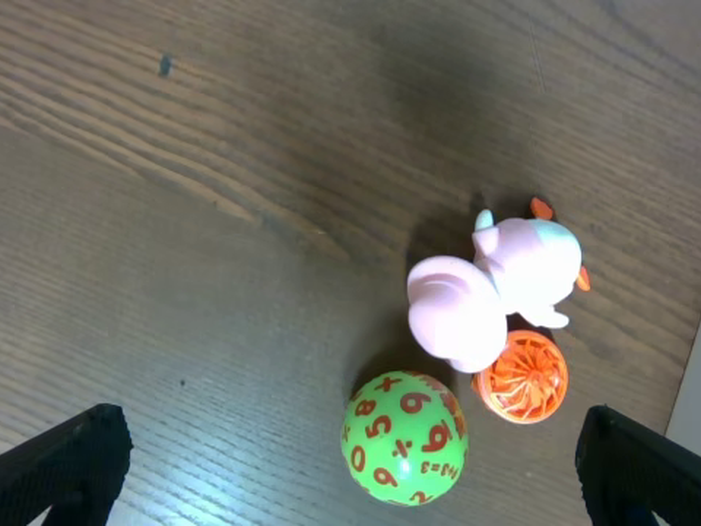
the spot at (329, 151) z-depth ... 30.3 centimeters
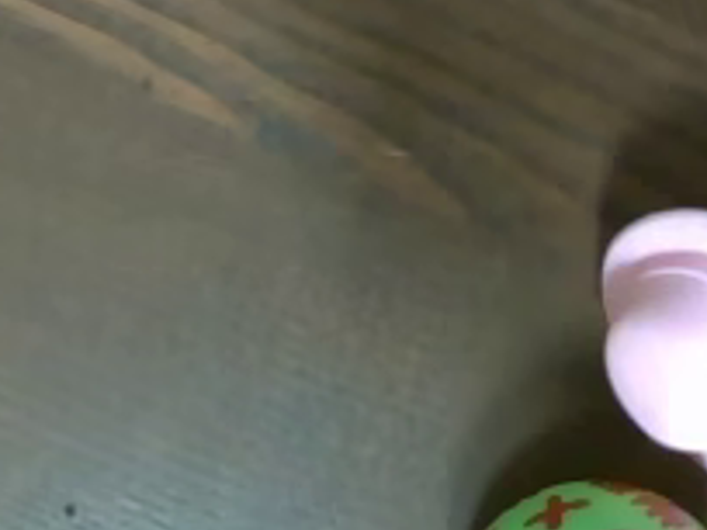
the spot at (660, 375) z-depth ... 24.6 centimeters
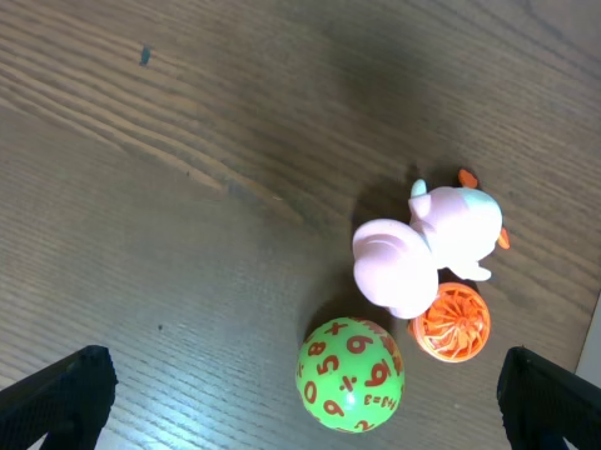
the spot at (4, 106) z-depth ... 28.8 centimeters
